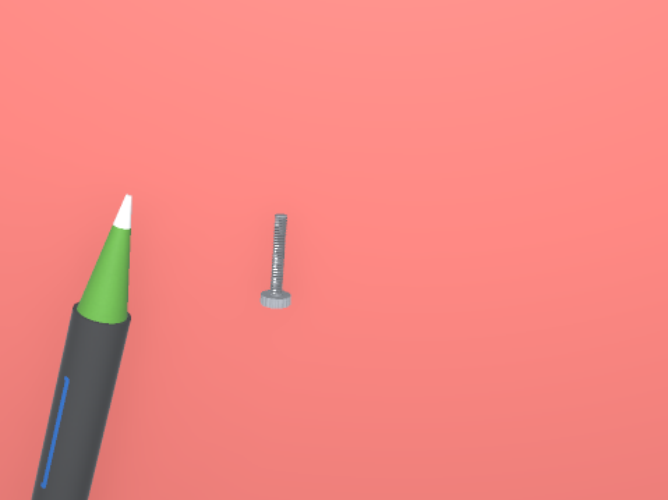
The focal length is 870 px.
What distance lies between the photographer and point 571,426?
0.22m

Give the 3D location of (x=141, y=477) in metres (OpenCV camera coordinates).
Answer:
(-0.050, 0.059, 0.222)

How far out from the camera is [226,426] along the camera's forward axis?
219mm

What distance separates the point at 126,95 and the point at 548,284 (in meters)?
0.11

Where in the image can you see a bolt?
(278, 262)

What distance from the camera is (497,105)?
0.649ft

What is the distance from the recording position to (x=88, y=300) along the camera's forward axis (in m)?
0.20

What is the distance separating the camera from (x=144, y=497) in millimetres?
224

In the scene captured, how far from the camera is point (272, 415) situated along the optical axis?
0.22 meters

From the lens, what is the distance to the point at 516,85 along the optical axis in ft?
0.65

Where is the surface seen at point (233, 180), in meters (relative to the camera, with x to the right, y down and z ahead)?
(-0.023, -0.016, 0.201)

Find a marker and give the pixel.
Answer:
(78, 414)

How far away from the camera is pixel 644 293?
0.21 m
